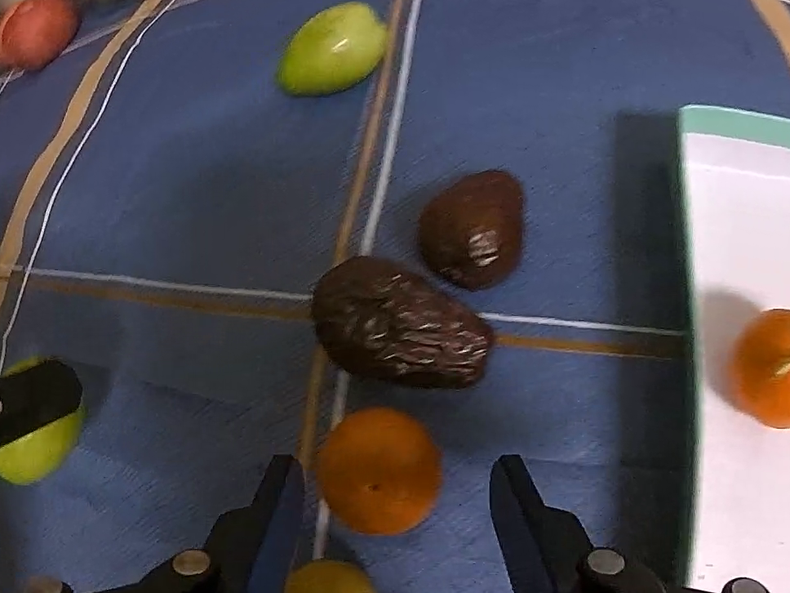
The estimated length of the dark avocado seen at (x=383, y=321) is 5.5 centimeters.
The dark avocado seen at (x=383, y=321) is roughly 3.3 centimeters across.
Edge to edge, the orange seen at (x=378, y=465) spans 3.5 centimeters.
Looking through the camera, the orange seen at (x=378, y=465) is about 12.9 centimeters away.
